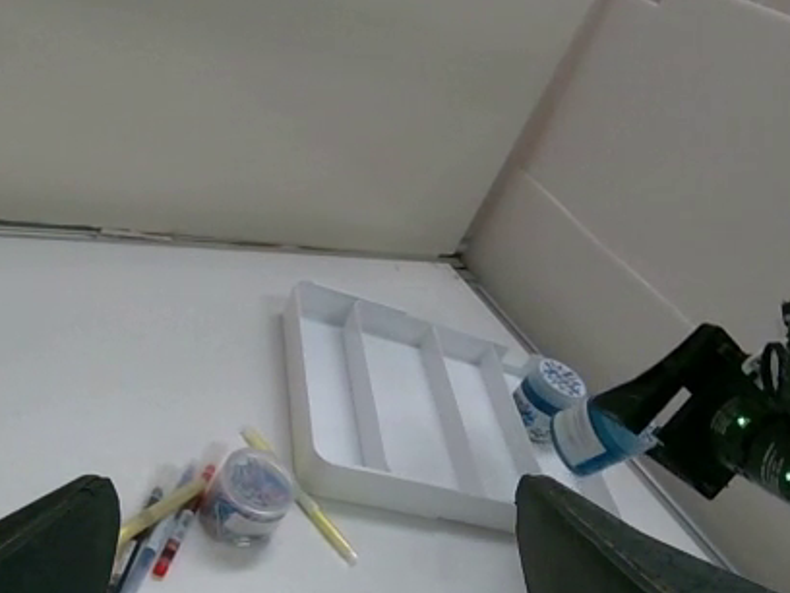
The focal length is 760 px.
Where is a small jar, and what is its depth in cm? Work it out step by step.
Pixel: (552, 386)
Edges: (525, 423), (568, 368)
Apparent span = √((568 - 525)² + (423 - 368)²) = 70 px
Physical span ≈ 8.0 cm
Distance from the camera = focal length · physical span / apparent span = 760 · 8.0 / 70 = 86.9 cm
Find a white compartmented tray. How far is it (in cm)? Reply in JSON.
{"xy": [405, 419], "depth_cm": 76.7}
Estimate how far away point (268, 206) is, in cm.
90.4
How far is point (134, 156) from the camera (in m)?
0.77
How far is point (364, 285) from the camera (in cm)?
94.8
